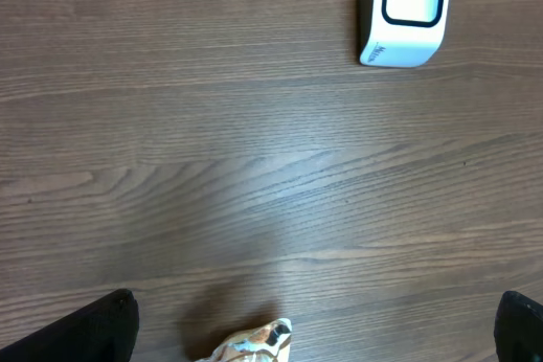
Tell me the along-axis distance from the gripper's tips to the colorful candy bag near (251, 355). Give it in cm. Roughly is fine. Answer in JSON.
=> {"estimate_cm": 16}
Which way should the end effector shift to line up with the white scanner near (402, 24), left or right? Answer in JSON.
=> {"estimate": "right"}
How far is the white scanner near (402, 24) from where the picture was taken? Give it in cm. Roughly is fine. Answer in JSON.
=> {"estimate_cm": 38}
Determine if the colorful candy bag near (251, 355) is positioned left of the end effector. Answer in JSON.
=> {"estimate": true}
